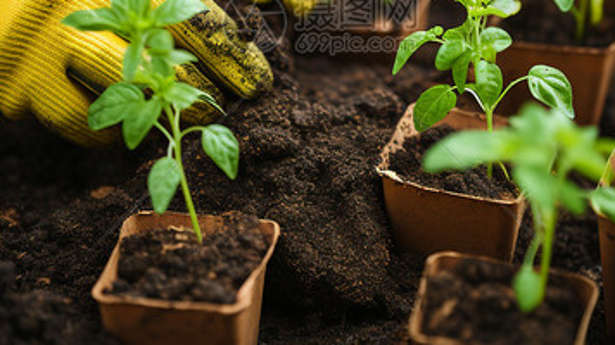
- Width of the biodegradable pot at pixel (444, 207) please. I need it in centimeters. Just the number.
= 6.2
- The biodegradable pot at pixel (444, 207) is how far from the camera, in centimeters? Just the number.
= 48.2
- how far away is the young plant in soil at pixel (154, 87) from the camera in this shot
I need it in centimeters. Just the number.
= 44.8
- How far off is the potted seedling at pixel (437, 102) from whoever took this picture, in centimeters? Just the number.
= 48.3
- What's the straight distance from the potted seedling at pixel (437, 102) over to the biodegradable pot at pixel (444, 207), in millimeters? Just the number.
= 43
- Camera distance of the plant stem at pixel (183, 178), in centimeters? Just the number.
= 44.7
